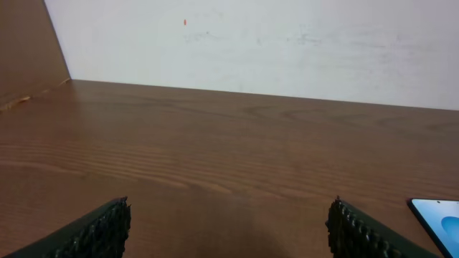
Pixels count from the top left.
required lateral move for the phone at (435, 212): Right.
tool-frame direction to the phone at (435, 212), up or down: Down.
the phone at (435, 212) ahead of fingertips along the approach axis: 0.15m.
